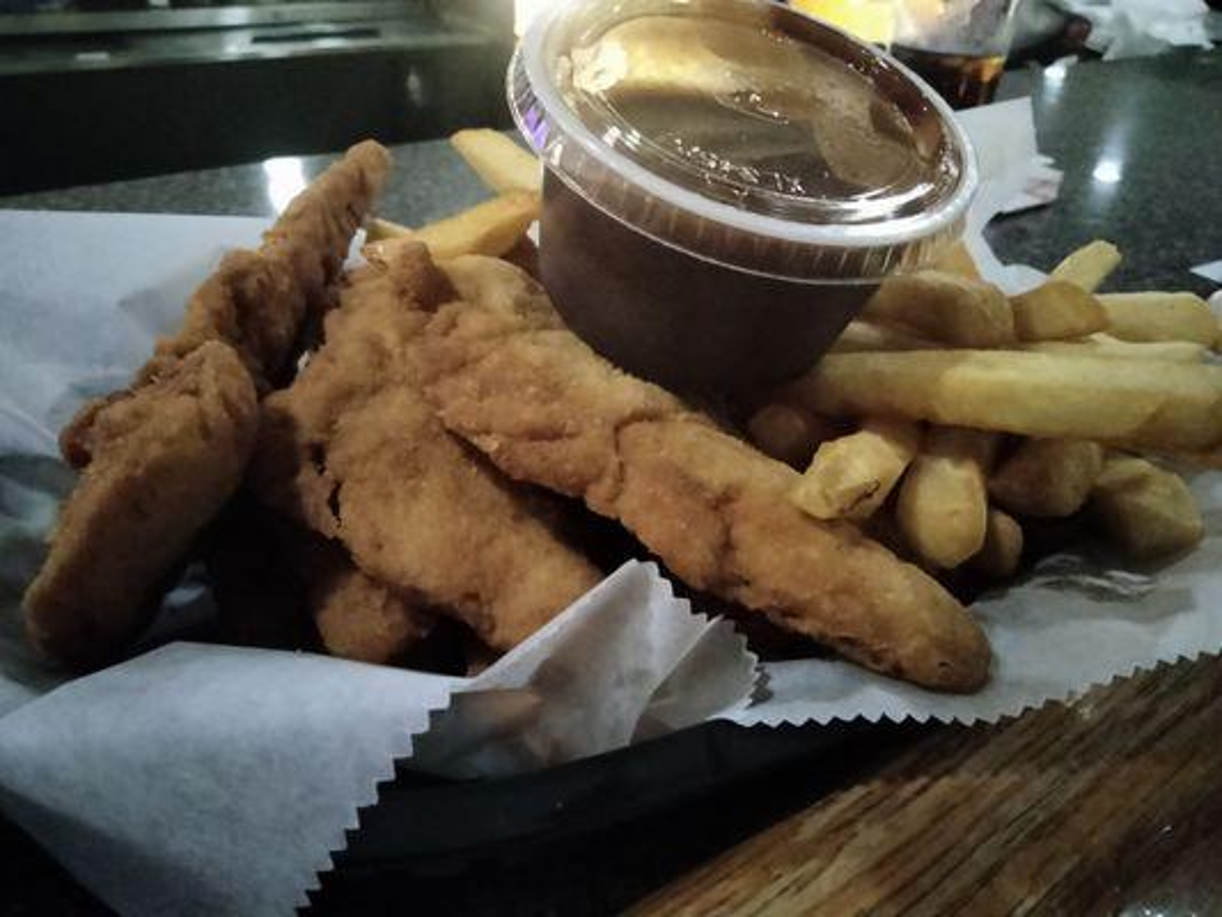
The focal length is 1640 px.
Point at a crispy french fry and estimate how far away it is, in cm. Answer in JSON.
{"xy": [1122, 349], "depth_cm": 28.5}
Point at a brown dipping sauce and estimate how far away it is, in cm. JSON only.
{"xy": [682, 306], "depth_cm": 26.6}
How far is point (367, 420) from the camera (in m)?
0.26
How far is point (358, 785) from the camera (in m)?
0.22
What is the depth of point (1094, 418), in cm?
25.5
